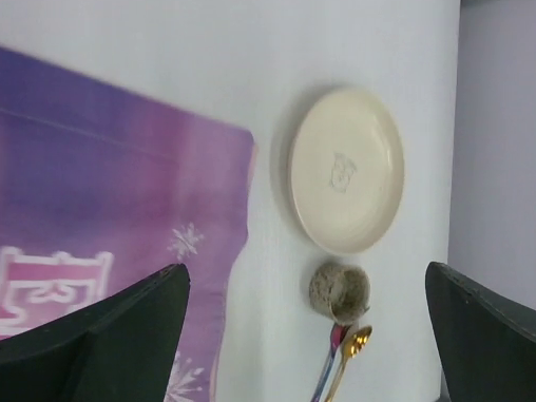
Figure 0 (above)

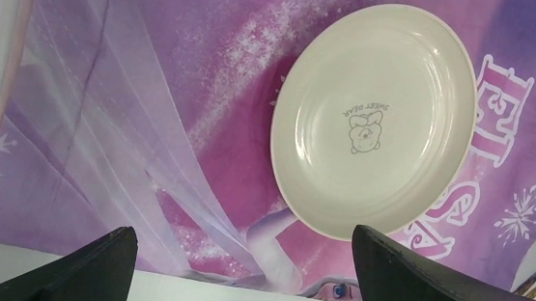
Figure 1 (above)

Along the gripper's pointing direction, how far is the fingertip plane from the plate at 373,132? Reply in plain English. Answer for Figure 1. 174 millimetres in the pointing direction.
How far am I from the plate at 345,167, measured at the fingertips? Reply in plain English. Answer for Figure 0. approx 370 millimetres
